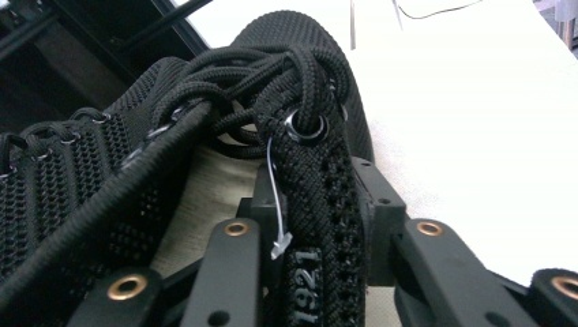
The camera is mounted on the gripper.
Q1. Point to a metal eyelet, then give the depth in centimeters.
A1. [307, 126], 8.0 cm

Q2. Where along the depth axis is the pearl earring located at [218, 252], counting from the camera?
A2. I don't see the pearl earring anywhere in the frame.

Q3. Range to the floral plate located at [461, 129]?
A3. No floral plate in view, so I can't say.

